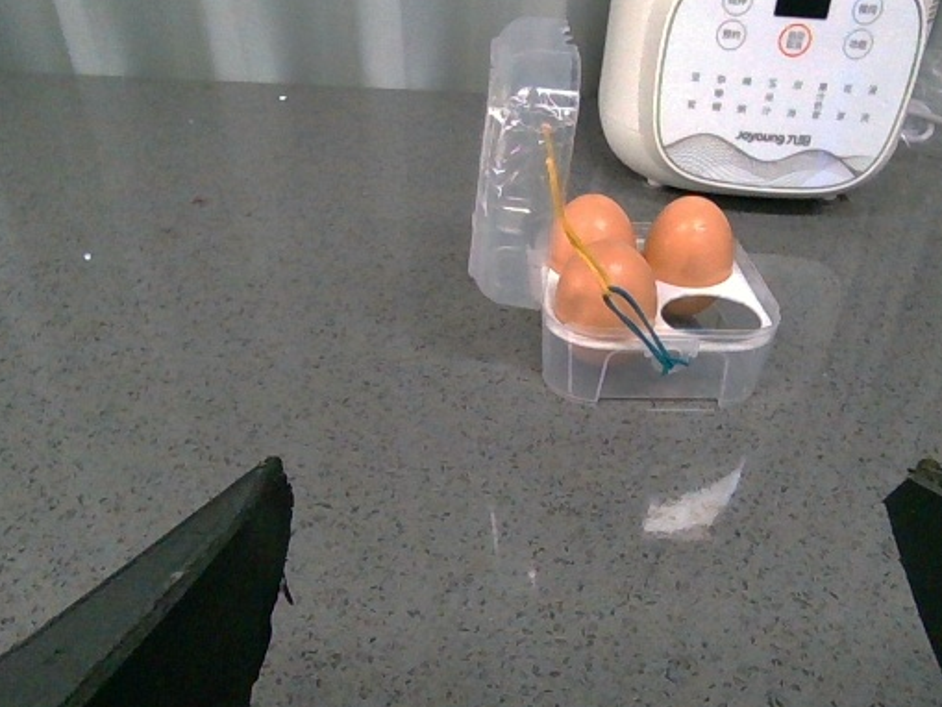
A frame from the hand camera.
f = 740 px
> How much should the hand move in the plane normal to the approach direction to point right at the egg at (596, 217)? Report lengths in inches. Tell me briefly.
Move 1 inch right and 2 inches down.
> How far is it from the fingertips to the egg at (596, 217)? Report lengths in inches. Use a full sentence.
From the fingertips, the distance to the egg at (596, 217) comes to 9 inches.
